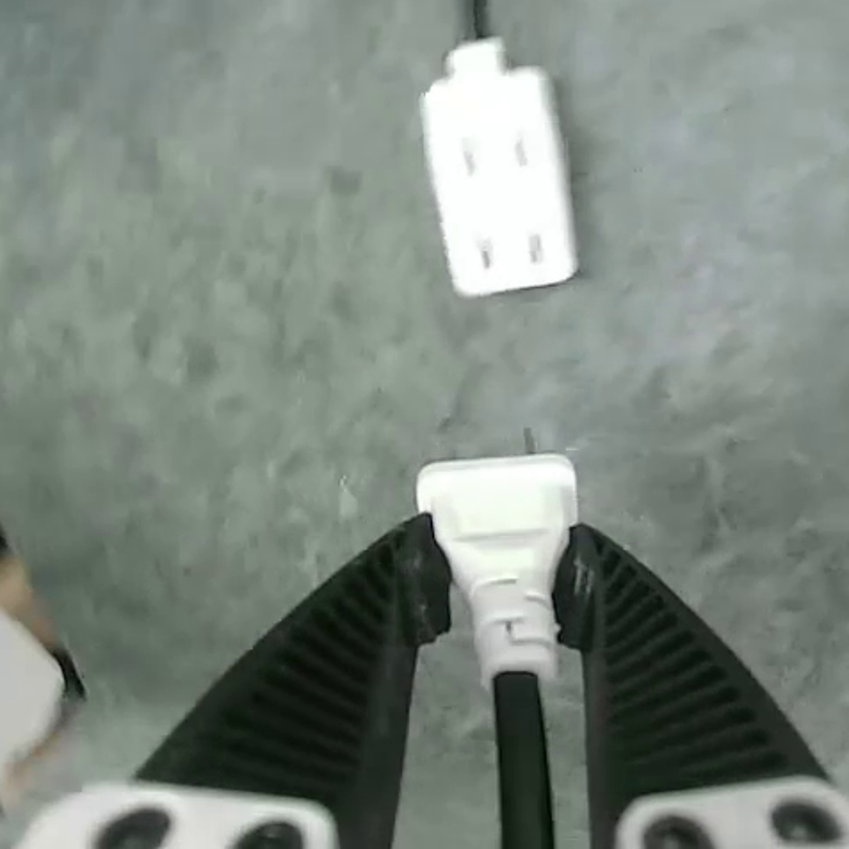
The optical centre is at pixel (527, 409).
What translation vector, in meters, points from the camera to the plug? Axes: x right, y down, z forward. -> [-0.005, 0.015, 0.131]
